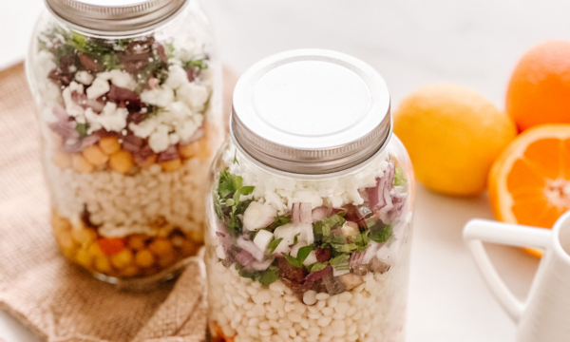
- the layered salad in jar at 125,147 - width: 3.7 in
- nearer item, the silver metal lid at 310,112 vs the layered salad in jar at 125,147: The silver metal lid
